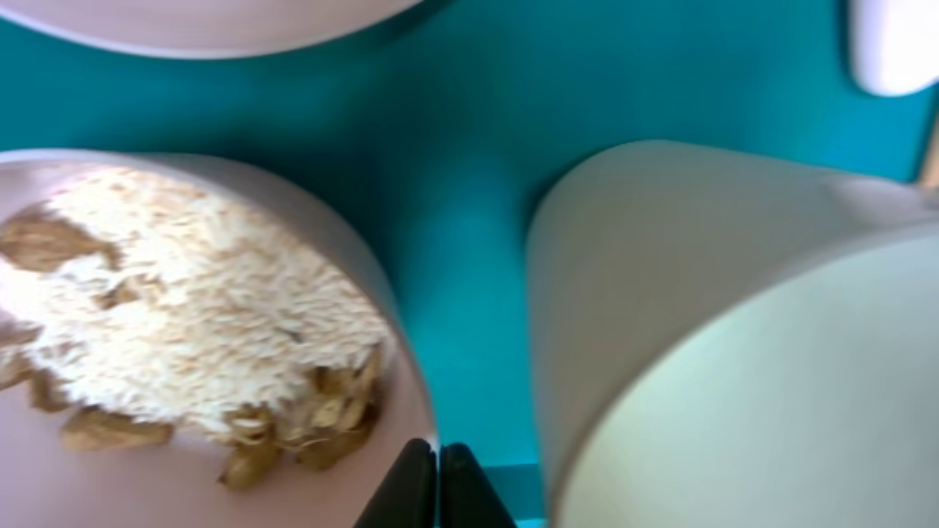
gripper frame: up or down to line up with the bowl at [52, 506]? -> down
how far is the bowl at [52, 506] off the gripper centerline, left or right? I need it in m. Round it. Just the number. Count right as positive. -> -0.10
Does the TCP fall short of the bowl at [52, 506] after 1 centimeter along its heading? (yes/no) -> yes
